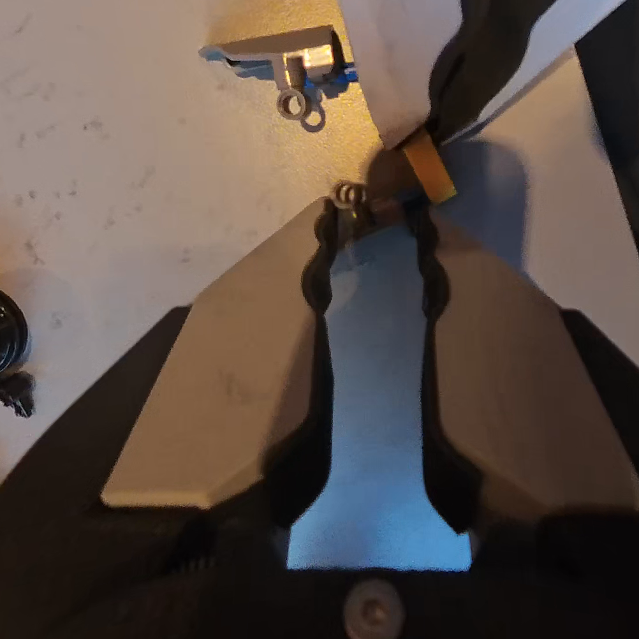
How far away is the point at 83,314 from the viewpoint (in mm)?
176

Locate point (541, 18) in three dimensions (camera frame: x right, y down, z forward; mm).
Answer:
(44, -59, 90)

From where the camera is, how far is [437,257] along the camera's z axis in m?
0.10

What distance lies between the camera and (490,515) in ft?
0.23

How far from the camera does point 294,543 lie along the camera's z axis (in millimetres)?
194

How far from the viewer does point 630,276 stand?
0.15m

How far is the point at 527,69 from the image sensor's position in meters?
0.10

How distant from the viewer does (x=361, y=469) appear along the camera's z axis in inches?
7.13

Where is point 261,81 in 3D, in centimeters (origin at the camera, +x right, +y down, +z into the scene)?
(-1.6, -6.9, 14.4)

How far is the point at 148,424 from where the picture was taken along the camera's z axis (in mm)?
79

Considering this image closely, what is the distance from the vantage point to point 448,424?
0.07 metres

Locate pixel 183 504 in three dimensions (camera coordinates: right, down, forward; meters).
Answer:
(-0.016, 0.022, 0.069)

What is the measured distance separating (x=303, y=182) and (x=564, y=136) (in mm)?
78
